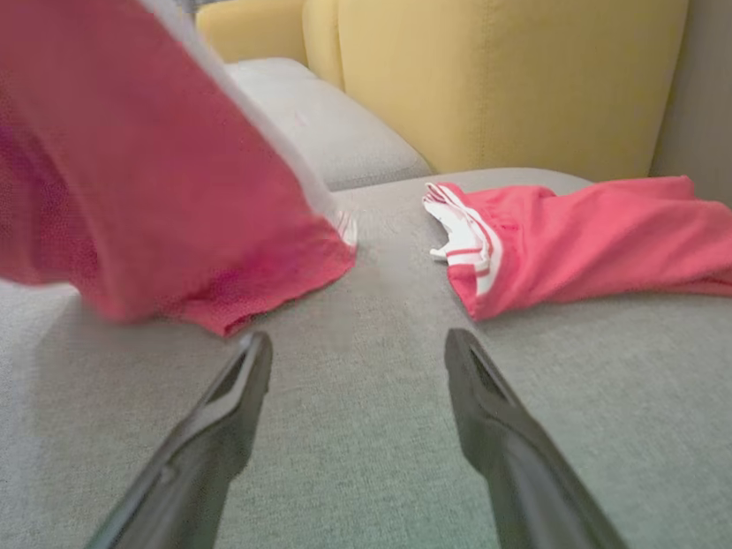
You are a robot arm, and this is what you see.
farther item, the point at [403, 276] vs the garment located at [79, 152] - the point at [403, 276]
farther from camera (the point at [97, 450] vs the point at [599, 308]) - the point at [599, 308]
the point at [33, 522] depth (from camera) - 6.6 inches
estimated depth of the point at [591, 33] - 22.7 inches
